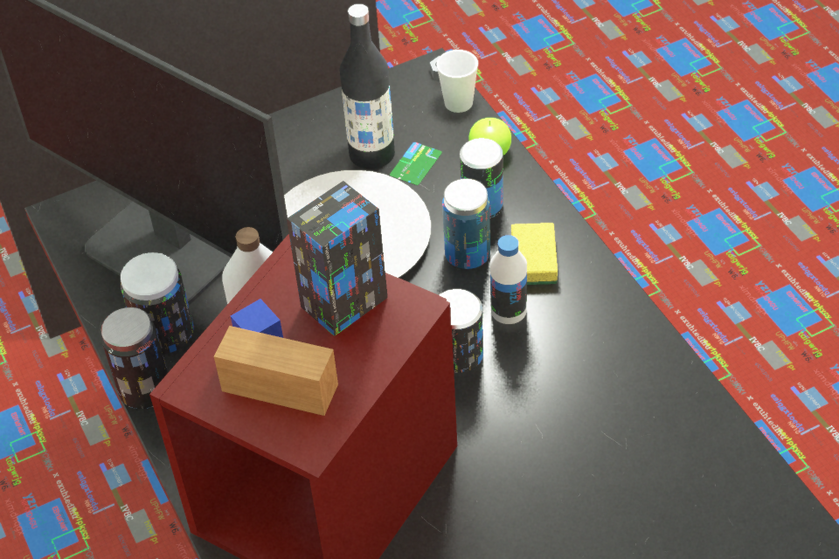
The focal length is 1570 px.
The segment joining the box at (338, 257) and the bottle at (509, 282) has a length of 48 cm.
The block at (276, 370) has a width of 8 cm.
Side to side, the width of the box at (338, 257) is about 11 cm.
